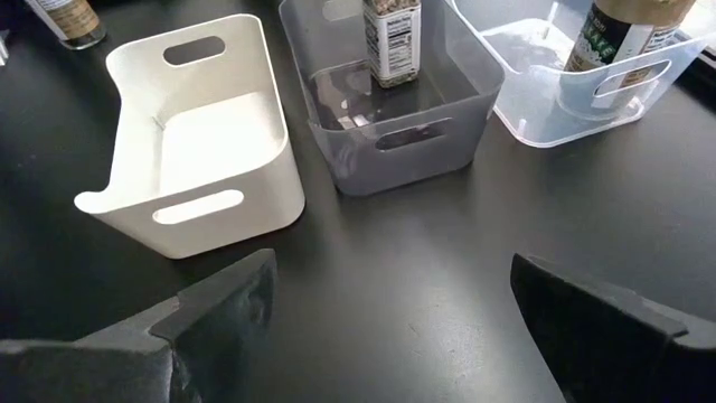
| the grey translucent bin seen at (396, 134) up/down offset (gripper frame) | 1.4 cm up |
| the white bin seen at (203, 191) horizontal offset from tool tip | 10.9 cm left |
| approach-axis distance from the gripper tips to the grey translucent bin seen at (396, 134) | 15.2 cm |
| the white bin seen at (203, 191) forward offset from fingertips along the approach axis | 11.6 cm |
